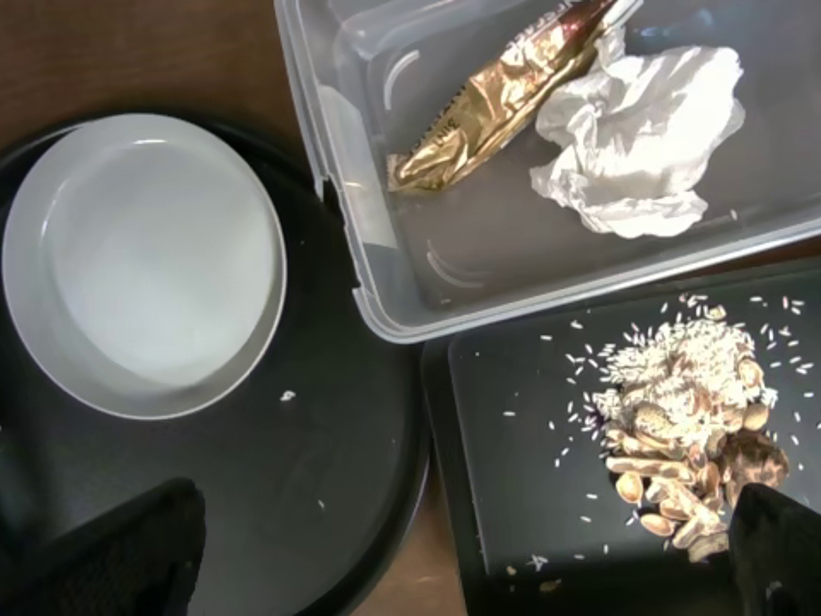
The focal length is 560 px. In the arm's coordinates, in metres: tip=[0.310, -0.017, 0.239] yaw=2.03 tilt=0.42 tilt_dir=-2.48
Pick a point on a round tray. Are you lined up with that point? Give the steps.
Round tray: at (303, 464)
Where the gripper would land: (501, 358)
Offset right in the image ≈ -0.126 m
Offset up in the image ≈ -0.069 m
Image right, in the arm's axes = (cos(yaw), sin(yaw)) = (cos(2.03), sin(2.03)) = (-0.443, 0.896)
Image up, in the arm's axes = (-sin(yaw), cos(yaw)) = (-0.896, -0.443)
Move = offset right × image right + offset up × image up = -0.126 × (-0.443, 0.896) + (-0.069) × (-0.896, -0.443) = (0.118, -0.082) m
New position = tip + move = (0.310, -0.017) + (0.118, -0.082) = (0.428, -0.099) m
Length of the move = √(0.118² + (-0.082)²) = 0.144 m
Lined up (within 0.02 m)? 0.144 ≥ 0.02, so no
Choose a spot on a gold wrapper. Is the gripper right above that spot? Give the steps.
Gold wrapper: at (546, 59)
Where the gripper would land: (501, 358)
Offset right in the image ≈ 0.024 m
Offset up in the image ≈ 0.168 m
Image right, in the arm's axes = (cos(yaw), sin(yaw)) = (cos(2.03), sin(2.03)) = (-0.443, 0.896)
Image up, in the arm's axes = (-sin(yaw), cos(yaw)) = (-0.896, -0.443)
Move = offset right × image right + offset up × image up = 0.024 × (-0.443, 0.896) + 0.168 × (-0.896, -0.443) = (-0.161, -0.053) m
New position = tip + move = (0.310, -0.017) + (-0.161, -0.053) = (0.149, -0.070) m
Length of the move = √((-0.161)² + (-0.053)²) = 0.169 m
Lined up (within 0.02 m)? 0.169 ≥ 0.02, so no
